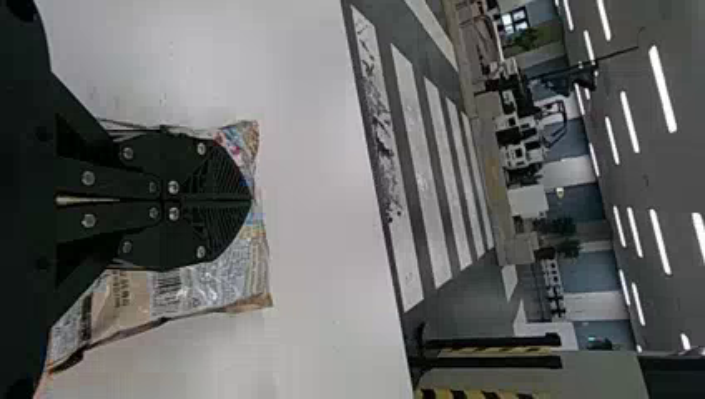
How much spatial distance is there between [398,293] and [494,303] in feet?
10.834

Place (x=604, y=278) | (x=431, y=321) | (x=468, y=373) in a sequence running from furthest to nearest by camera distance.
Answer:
(x=604, y=278) → (x=431, y=321) → (x=468, y=373)

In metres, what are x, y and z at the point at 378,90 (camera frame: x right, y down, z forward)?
(0.156, -0.835, 2.806)

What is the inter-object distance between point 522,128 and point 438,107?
5.626 m

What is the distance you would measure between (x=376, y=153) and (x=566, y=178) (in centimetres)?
1328.9

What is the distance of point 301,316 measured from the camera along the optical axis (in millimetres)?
409

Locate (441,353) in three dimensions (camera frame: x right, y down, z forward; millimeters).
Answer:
(638, 1192, 2759)

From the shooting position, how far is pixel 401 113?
3179 mm

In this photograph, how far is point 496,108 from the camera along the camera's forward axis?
6.401 m

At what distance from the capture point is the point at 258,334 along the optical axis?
0.349 m

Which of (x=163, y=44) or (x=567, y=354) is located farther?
(x=567, y=354)

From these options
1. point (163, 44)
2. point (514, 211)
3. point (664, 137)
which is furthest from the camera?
point (514, 211)

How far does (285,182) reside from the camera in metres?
0.431

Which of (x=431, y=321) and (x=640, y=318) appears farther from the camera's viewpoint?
(x=640, y=318)

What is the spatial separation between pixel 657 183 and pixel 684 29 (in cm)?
305.2

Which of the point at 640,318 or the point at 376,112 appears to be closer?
the point at 376,112

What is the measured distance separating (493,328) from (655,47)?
4.506 meters

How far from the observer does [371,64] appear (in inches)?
110.15

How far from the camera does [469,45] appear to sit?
7458 millimetres

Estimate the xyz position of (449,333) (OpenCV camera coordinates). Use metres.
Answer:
(0.808, 1.196, 3.179)

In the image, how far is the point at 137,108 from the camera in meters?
0.290

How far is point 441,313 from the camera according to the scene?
3071 millimetres

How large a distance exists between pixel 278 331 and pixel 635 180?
944.8cm
